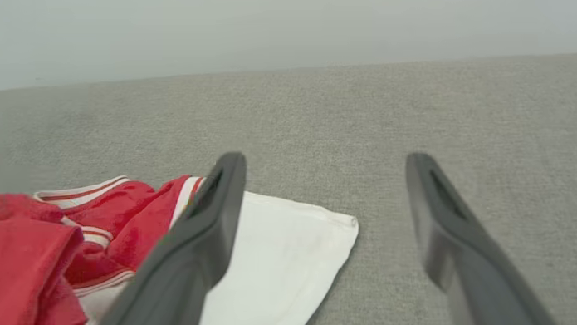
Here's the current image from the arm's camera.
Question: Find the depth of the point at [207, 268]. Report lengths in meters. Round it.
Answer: ~0.08 m

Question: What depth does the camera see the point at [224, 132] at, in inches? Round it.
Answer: ~15 in

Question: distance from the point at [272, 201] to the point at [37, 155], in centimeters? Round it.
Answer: ~26 cm

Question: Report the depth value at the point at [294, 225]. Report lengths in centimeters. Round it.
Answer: ~27 cm

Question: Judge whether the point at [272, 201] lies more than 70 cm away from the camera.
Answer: no

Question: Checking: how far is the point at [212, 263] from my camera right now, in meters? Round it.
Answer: ~0.08 m

